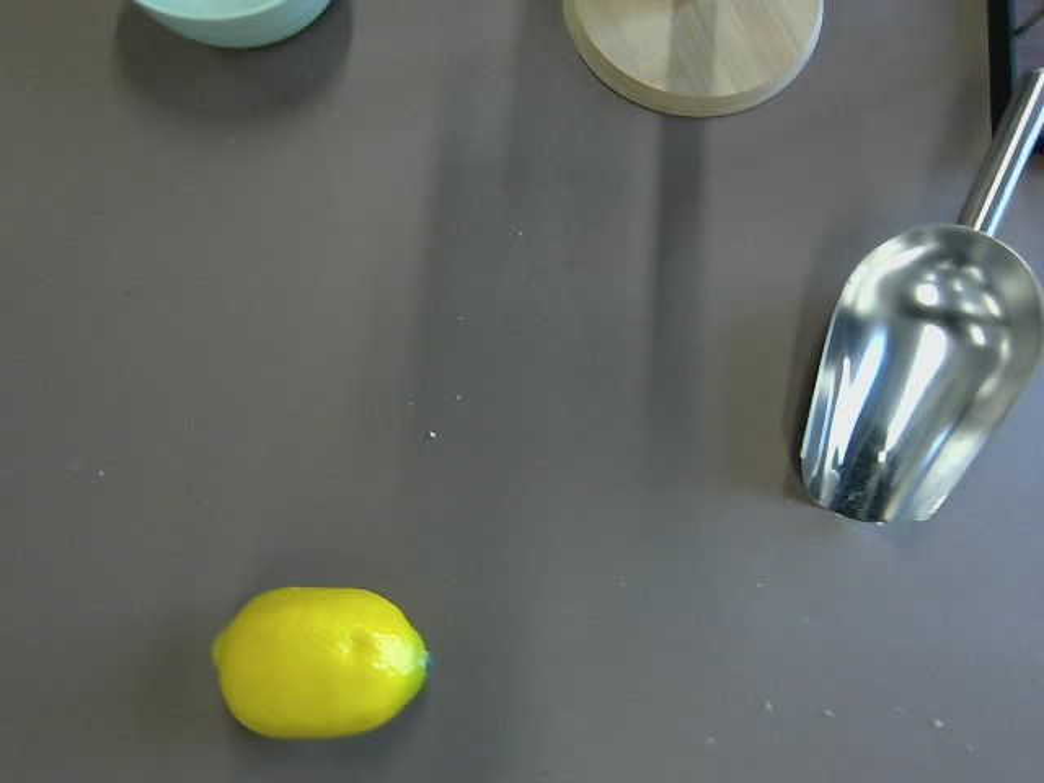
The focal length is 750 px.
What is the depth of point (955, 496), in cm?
38.5
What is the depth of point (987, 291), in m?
0.37
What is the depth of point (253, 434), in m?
0.39
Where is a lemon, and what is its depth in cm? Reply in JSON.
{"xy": [317, 661], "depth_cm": 30.7}
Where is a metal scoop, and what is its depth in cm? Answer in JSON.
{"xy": [937, 325], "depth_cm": 37.4}
